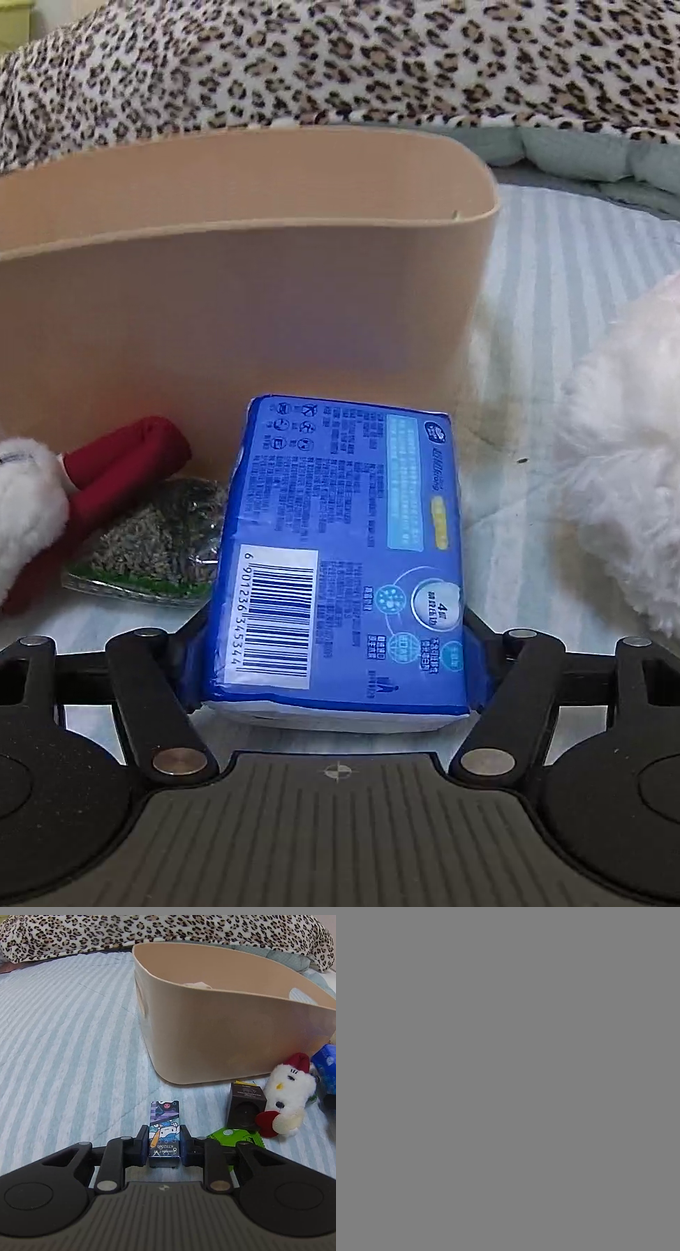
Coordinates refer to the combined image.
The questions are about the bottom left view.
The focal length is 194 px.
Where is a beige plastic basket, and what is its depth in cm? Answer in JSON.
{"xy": [228, 1023], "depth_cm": 13.9}
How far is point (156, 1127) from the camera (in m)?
0.140
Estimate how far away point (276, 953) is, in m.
0.525
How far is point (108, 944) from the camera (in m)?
0.495
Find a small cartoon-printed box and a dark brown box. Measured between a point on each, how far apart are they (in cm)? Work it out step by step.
Small cartoon-printed box: at (165, 1121), depth ~ 14.3 cm
Dark brown box: at (244, 1106), depth ~ 15.7 cm
Gap across the image ~ 6.9 cm
Depth gap = 15.7 - 14.3 = 1.4 cm
Total distance = sqrt(gap across the image**2 + depth gap**2) = sqrt(6.9**2 + 1.4**2) = 7.0 cm
